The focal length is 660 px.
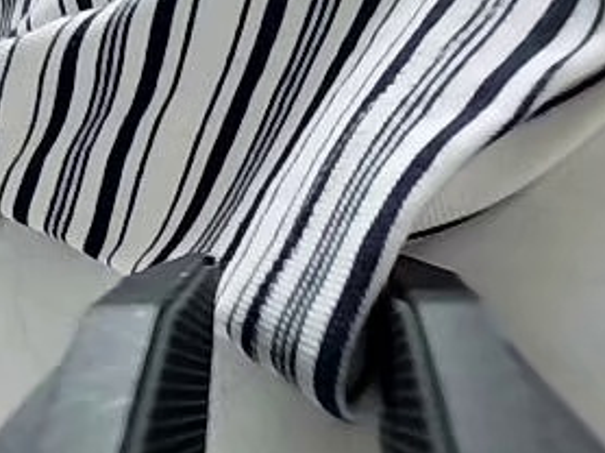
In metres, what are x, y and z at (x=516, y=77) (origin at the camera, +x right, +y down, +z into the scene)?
(0.027, -0.019, 0.083)

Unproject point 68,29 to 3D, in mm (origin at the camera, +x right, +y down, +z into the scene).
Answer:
(-53, -45, 150)

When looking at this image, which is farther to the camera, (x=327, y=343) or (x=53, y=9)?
(x=53, y=9)

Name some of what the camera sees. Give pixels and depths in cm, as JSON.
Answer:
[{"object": "sleeve hem", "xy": [327, 321], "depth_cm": 8.6}]

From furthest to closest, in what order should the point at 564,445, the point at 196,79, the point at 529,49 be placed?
the point at 196,79, the point at 529,49, the point at 564,445

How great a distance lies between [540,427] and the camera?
2.45 inches

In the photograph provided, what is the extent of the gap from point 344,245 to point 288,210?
0.58 inches

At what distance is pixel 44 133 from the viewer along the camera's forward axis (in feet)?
0.504

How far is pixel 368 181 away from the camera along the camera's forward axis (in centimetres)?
8.8

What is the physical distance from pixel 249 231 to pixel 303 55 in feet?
0.111

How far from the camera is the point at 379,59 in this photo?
104 millimetres

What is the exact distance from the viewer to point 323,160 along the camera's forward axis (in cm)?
9.7

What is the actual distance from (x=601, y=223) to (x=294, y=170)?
1.75 inches

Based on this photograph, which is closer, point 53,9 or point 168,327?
point 168,327

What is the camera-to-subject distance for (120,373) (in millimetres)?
66

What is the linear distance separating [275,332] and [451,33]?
0.049 meters

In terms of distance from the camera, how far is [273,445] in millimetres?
105

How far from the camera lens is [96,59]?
14.5cm
